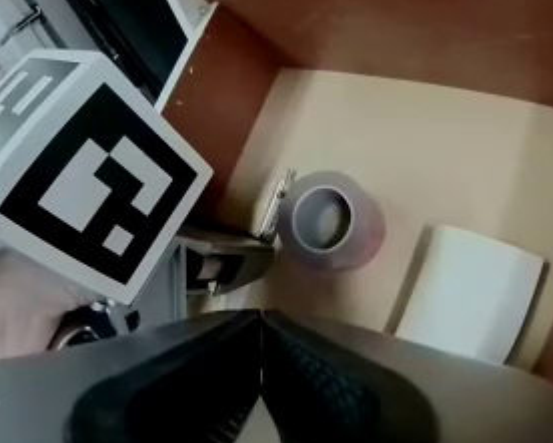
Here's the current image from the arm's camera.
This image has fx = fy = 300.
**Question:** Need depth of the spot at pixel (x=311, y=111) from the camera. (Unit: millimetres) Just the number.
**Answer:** 250

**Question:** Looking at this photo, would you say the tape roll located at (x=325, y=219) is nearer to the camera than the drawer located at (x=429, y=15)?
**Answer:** No

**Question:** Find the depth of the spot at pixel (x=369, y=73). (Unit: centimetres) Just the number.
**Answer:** 22.2

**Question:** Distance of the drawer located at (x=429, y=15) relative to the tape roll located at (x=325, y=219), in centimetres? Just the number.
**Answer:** 14.1

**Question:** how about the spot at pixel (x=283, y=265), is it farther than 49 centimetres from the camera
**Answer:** No

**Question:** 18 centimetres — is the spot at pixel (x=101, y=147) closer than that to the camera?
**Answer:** Yes

